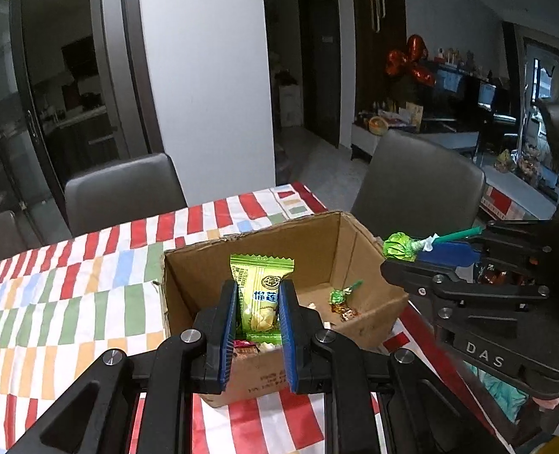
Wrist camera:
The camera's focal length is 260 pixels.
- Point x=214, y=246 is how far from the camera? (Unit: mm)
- Approximately 286 mm.
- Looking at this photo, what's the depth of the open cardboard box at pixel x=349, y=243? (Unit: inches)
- Depth: 13.0 in.
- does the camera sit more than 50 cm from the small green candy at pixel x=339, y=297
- No
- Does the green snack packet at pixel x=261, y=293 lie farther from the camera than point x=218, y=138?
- No
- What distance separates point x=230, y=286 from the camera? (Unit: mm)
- It's about 112 mm away.
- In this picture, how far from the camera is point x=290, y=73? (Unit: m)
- Somewhere near 3.194 m.
